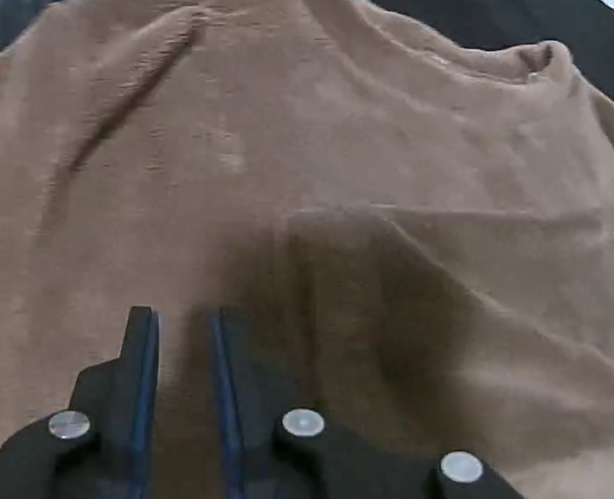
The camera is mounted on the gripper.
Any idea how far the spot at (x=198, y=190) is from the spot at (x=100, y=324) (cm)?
5.9
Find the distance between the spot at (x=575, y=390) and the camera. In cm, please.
25.7
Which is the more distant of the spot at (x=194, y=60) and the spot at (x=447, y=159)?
spot at (x=447, y=159)
